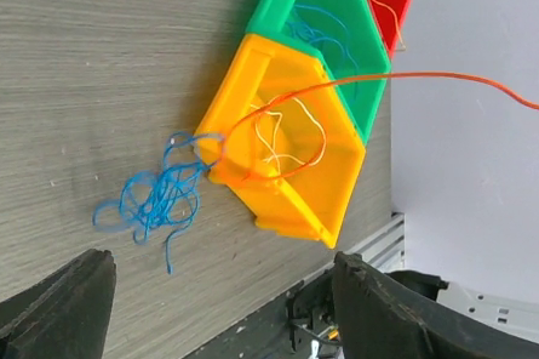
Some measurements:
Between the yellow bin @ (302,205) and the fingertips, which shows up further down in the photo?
The fingertips.
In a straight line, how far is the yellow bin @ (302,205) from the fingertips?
271mm.
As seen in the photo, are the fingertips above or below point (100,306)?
Above.
